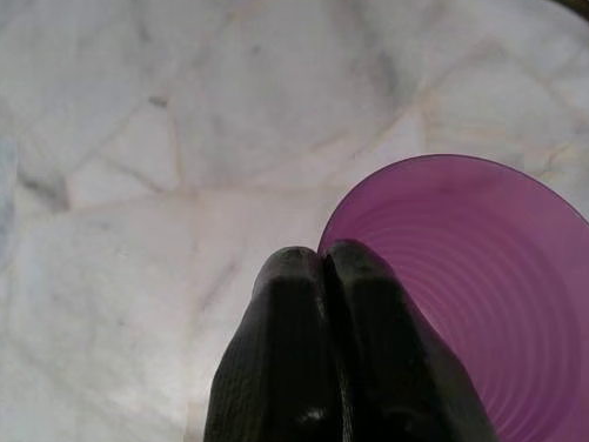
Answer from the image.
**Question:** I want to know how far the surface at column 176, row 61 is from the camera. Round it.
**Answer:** 0.81 m

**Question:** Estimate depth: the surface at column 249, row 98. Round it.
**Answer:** 0.78 m

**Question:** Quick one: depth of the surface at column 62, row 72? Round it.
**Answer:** 0.84 m

